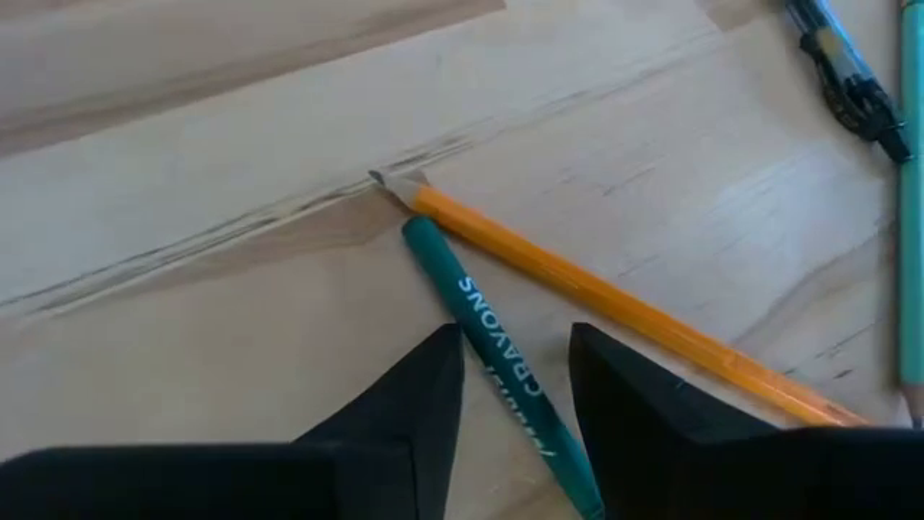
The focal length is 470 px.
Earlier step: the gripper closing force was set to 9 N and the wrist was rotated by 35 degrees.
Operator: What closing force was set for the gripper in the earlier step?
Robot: 9 N
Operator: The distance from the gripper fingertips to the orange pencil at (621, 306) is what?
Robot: about 1.0 in
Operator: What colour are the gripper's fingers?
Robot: Black
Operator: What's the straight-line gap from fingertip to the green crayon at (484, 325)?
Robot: about 0.6 in
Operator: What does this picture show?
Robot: Black gripper fingers are positioned over writing and drawing tools, including pencils, a crayon and a pen-like item, lying on a wooden surface.
